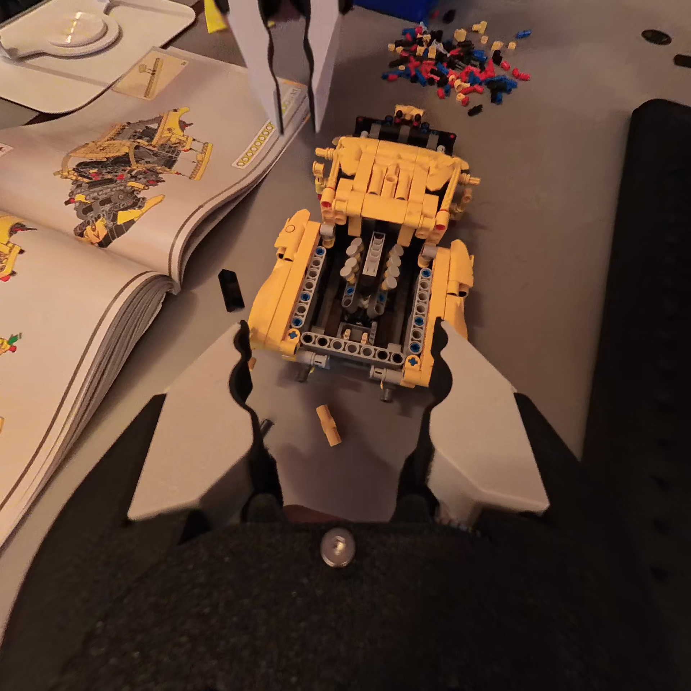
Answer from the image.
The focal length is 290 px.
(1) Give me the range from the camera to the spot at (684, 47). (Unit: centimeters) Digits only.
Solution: 35.5
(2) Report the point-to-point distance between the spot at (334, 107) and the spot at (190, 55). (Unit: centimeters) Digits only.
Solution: 17.8
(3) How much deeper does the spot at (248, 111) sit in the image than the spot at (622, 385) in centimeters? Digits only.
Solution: 10.8
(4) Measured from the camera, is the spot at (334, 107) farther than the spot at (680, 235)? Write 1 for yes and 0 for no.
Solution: 1
